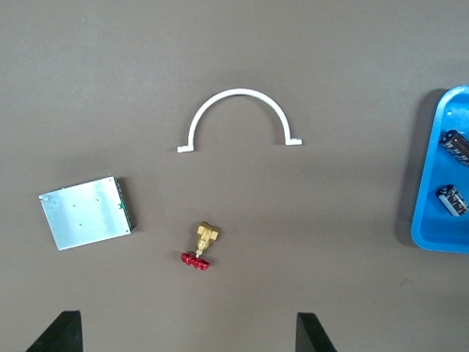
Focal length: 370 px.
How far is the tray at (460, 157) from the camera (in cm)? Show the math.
Physical size ≈ 26.8 cm
Edges: (460, 87), (460, 252)
Apparent size = 252 - 87 = 165 px
Distance = focal length · physical size / apparent size = 370 · 26.8 / 165 = 60.1 cm
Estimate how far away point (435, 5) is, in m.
0.550
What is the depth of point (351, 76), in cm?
57.5
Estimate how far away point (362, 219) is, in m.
0.625
